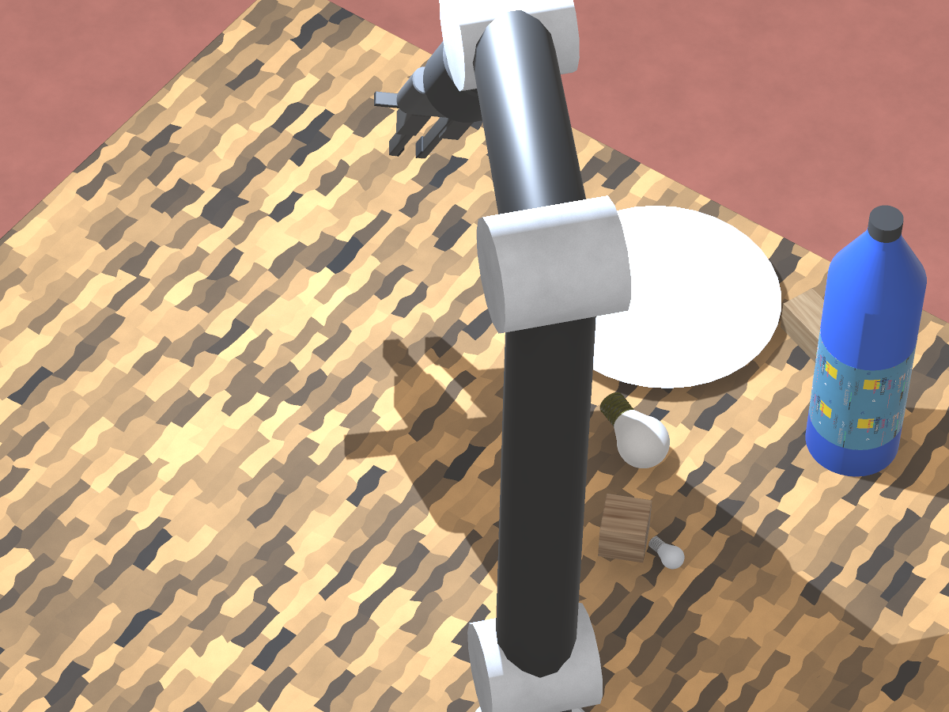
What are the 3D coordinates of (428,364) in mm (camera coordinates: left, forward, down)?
(44, 3458, 8)

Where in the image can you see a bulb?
(667, 553)

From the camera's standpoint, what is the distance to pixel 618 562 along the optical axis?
130.37 inches

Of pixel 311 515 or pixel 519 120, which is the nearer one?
pixel 519 120

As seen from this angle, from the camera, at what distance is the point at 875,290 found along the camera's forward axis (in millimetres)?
3193

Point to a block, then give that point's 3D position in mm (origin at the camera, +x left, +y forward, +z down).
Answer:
(625, 528), at (-136, 3284, 156)

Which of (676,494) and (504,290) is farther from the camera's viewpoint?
(676,494)

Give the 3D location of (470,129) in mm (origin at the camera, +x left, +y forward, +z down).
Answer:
(4, 3656, -229)

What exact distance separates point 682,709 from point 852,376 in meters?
0.339

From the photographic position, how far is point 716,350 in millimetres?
3465

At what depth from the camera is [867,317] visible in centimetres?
320.7

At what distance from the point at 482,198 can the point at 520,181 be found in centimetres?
88.8

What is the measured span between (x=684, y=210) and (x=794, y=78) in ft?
4.914

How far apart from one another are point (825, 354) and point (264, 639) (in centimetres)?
56.8

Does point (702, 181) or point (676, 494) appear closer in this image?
point (676, 494)

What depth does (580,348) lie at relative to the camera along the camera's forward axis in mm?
2705

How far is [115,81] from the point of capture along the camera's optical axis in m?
4.998

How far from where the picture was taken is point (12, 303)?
349.8cm

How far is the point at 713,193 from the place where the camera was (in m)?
4.882
